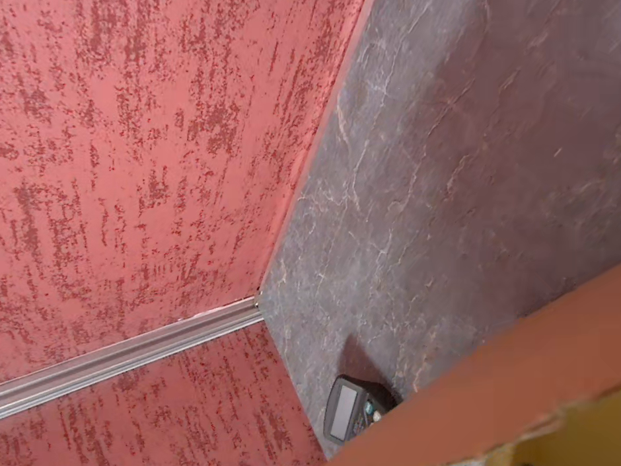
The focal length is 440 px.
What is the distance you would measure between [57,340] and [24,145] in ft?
1.172

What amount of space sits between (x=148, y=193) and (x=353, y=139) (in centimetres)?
22.8

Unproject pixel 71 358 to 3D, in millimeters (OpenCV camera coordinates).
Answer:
(-347, 175, 729)

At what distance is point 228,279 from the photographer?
0.767 meters

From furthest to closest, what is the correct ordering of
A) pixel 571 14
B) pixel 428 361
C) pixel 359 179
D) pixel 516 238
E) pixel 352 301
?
1. pixel 352 301
2. pixel 359 179
3. pixel 428 361
4. pixel 516 238
5. pixel 571 14

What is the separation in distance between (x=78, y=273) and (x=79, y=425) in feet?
0.885

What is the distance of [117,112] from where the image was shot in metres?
0.412

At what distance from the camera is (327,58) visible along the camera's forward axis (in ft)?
1.544

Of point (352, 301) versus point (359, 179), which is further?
point (352, 301)

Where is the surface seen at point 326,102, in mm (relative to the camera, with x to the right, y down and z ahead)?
(22, -140, 512)

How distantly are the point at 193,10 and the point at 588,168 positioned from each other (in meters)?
0.310

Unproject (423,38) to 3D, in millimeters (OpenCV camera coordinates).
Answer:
(93, -148, 350)

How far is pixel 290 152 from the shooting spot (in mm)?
569

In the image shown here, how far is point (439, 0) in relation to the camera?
0.329 meters

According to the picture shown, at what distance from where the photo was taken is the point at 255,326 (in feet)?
2.834

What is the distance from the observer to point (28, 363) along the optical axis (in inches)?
26.80

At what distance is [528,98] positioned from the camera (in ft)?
0.921

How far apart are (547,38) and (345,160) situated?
9.84 inches

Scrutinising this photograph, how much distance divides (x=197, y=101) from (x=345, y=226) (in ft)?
0.641

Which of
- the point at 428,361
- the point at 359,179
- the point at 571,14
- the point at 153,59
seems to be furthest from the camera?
the point at 359,179

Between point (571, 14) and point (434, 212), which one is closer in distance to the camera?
point (571, 14)

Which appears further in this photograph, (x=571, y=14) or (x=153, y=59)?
(x=153, y=59)

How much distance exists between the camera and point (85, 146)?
425 millimetres
